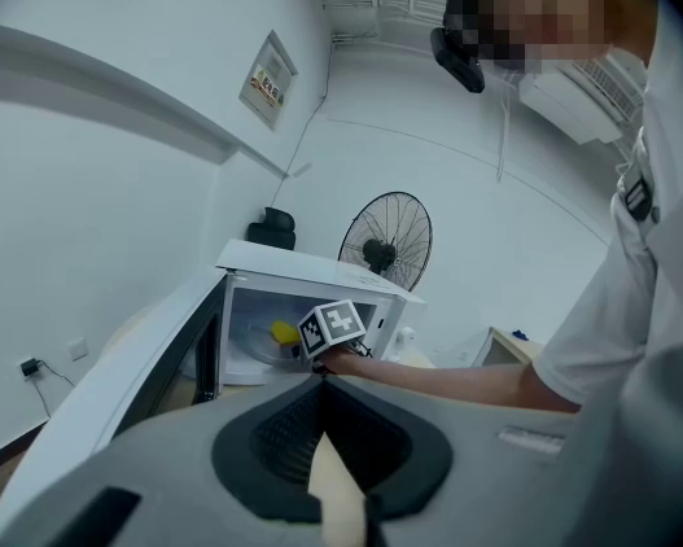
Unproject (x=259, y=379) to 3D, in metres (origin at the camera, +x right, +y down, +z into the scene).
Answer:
(-0.158, 0.210, 0.335)

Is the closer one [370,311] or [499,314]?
[370,311]

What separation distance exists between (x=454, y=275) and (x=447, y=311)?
0.34 metres

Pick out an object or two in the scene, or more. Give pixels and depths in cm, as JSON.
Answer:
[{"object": "fan", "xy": [386, 243], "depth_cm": 118.3}]

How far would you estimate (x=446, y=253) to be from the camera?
1.61m

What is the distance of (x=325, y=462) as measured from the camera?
0.24 m

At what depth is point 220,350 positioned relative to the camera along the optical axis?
269 mm

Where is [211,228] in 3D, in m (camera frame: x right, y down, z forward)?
(-0.817, -0.295, 1.074)

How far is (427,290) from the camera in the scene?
1.68 metres

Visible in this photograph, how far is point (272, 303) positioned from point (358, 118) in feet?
5.87

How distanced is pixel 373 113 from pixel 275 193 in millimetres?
1143

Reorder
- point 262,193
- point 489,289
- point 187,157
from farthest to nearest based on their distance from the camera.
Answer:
point 489,289, point 262,193, point 187,157

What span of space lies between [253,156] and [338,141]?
2.670ft

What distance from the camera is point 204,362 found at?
22.0 centimetres

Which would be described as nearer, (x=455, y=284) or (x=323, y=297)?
(x=323, y=297)

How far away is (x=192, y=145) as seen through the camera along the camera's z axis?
0.75m

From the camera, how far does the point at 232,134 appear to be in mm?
835

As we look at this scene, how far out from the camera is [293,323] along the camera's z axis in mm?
558
